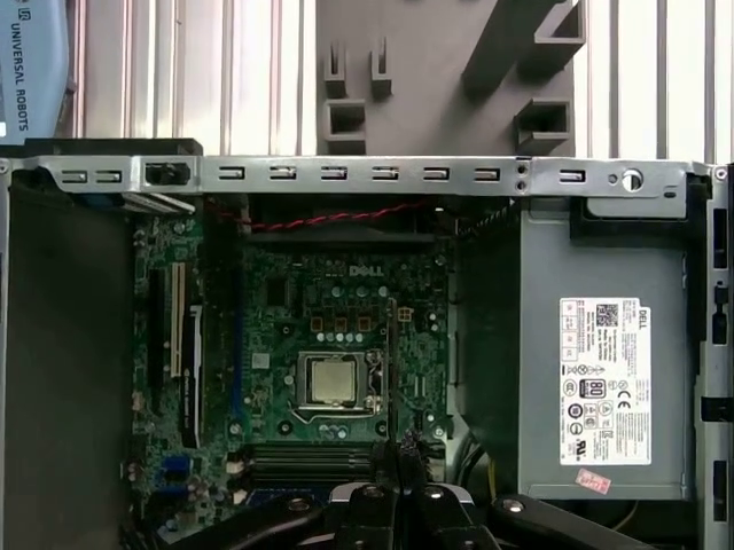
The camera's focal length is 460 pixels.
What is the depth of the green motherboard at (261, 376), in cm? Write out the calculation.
Actual size ≈ 24.1 cm
Endpoints: (134, 373), (445, 382)
Apparent size = √((445 - 134)² + (382 - 373)²) = 311 px
Depth = focal length × actual size / apparent size = 460 × 24.1 / 311 = 35.6 cm
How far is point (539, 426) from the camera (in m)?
0.209
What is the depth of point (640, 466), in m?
0.208
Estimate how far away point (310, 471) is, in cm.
34.7
